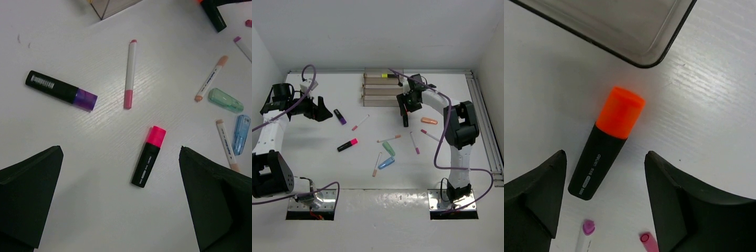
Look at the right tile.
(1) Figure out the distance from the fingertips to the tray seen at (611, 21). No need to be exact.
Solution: 4 in
